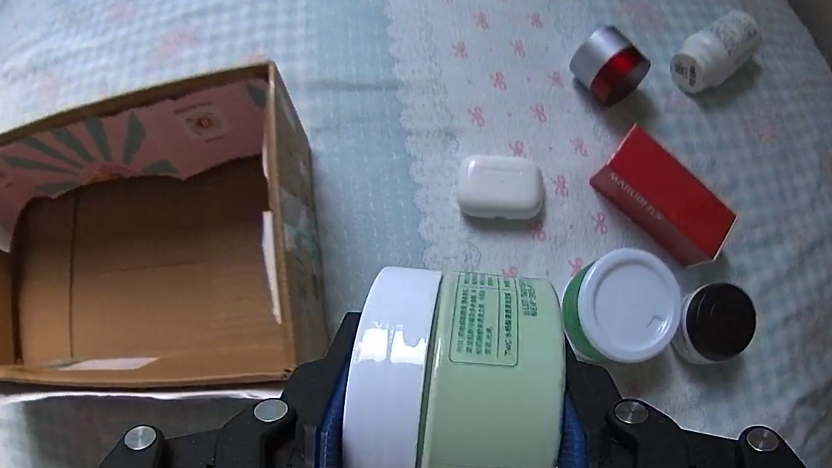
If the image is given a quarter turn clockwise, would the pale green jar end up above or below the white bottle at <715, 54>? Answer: Above
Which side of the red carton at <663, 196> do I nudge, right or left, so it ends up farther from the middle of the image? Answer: Left
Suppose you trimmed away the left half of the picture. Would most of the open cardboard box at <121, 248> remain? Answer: No
